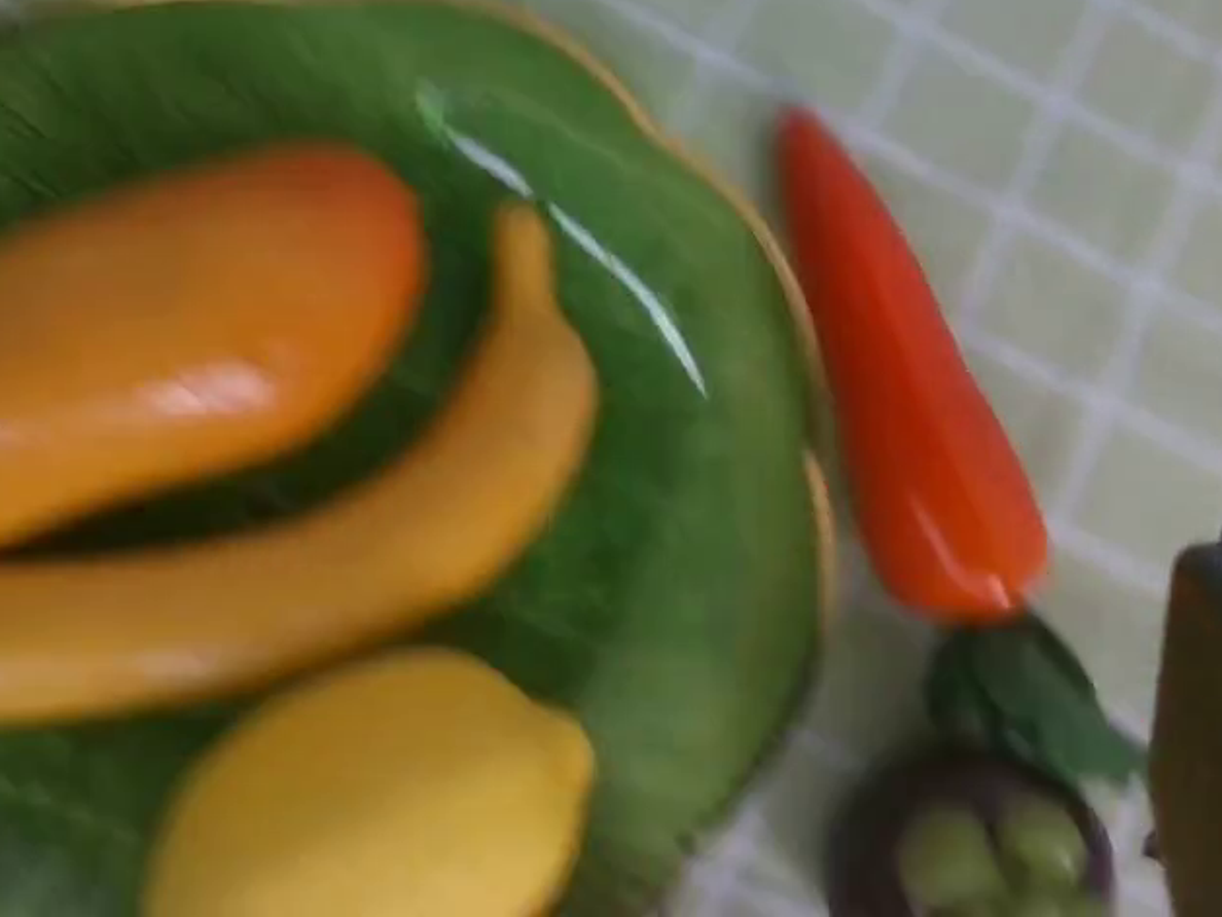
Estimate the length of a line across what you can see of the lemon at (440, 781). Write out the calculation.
True span ≈ 7.5 cm
Edge pixels: (183, 781), (590, 781)
Span in pixels = 590 - 183 = 407 px
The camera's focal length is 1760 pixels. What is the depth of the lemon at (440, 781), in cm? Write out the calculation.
Depth = focal length * true span / span in pixels = 1760 * 7.5 / 407 = 32.4 cm
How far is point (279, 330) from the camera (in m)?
0.339
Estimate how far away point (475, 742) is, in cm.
32.4
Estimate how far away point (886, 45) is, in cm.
45.8
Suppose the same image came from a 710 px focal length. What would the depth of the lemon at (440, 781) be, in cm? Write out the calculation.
Depth = focal length * true span / span in pixels = 710 * 7.5 / 407 = 13.1 cm
